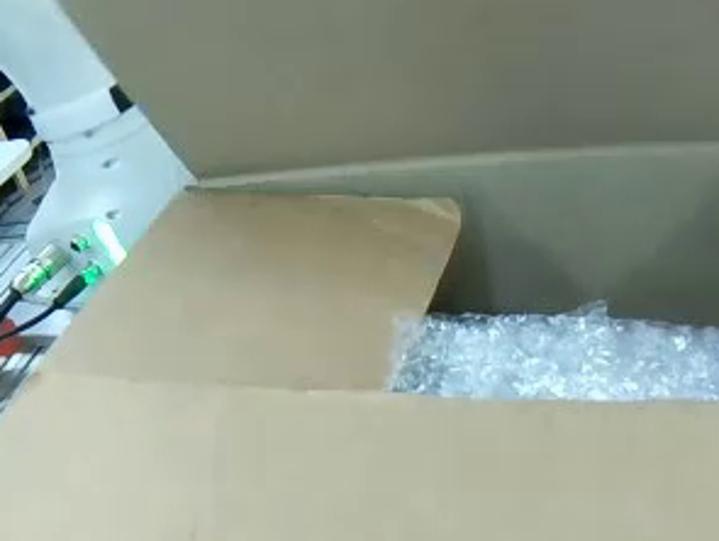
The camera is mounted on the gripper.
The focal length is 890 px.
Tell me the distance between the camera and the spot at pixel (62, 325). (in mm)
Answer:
The spot at pixel (62, 325) sits about 737 millimeters away.
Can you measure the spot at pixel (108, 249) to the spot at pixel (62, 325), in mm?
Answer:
They're about 80 millimeters apart.
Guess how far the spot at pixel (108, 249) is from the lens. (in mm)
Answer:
It's roughly 723 millimeters from the lens.
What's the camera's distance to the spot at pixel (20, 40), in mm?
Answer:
That's 597 millimeters.
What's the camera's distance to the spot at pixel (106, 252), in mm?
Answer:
It's about 723 millimeters away.
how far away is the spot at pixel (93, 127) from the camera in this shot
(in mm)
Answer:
I'd estimate 678 millimeters.
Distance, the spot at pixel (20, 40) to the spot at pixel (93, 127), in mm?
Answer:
~103 millimeters
